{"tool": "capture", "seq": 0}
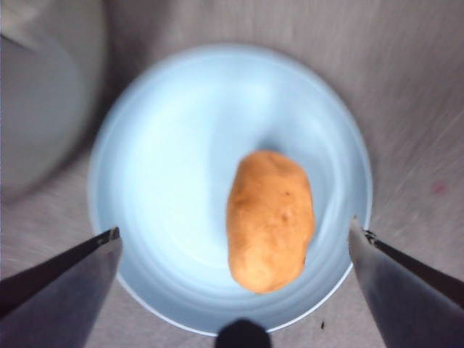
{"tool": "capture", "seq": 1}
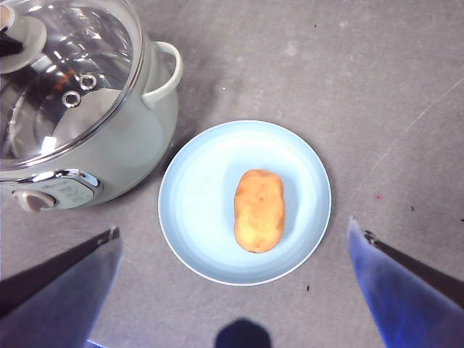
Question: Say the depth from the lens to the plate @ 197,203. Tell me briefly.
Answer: I'd say 40.1 centimetres.

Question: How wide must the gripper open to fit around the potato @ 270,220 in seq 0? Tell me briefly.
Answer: My estimate is 5.7 centimetres.

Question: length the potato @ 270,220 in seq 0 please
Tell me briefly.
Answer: 9.1 centimetres or so.

